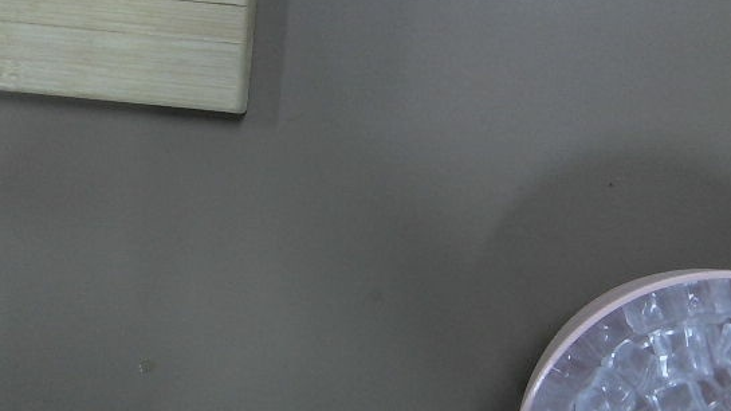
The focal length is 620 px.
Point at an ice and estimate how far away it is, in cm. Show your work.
Position in the image: (680, 347)
Opposite edges: (657, 357), (709, 348)
Size in pixels = sqrt((709 - 657)^2 + (357 - 348)^2) = 53 px
True size: about 2.6 cm
Depth = focal length * true size / size in pixels = 620 * 2.6 / 53 = 30.4 cm
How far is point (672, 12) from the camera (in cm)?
37.5
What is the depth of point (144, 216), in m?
0.39
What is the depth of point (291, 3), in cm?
38.5
